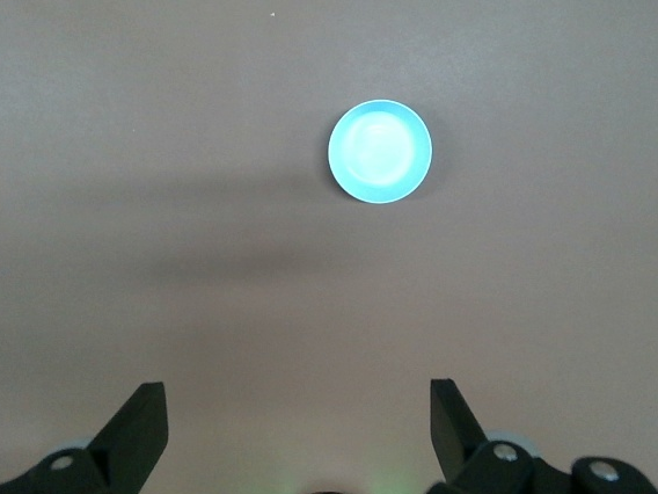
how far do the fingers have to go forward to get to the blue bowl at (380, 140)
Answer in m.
0.406
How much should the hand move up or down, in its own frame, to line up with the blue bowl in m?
0.117 up
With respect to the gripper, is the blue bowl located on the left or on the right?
right
